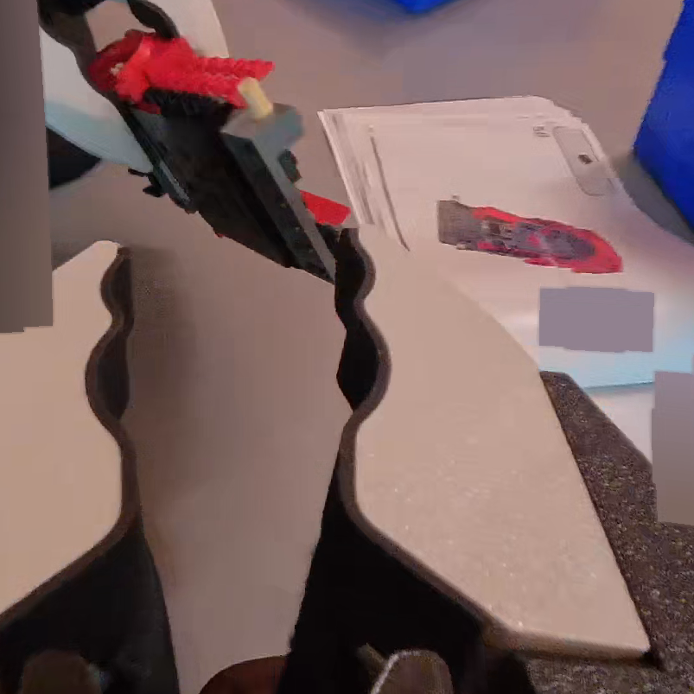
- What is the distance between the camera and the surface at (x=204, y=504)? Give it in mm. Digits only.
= 237
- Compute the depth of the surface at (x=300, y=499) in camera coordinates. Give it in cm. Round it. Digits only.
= 24
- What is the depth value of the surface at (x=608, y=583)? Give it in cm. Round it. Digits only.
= 7
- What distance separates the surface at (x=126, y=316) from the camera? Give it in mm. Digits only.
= 115
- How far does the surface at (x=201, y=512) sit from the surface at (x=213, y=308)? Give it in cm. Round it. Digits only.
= 9
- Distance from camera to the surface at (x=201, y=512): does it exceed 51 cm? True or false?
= False.
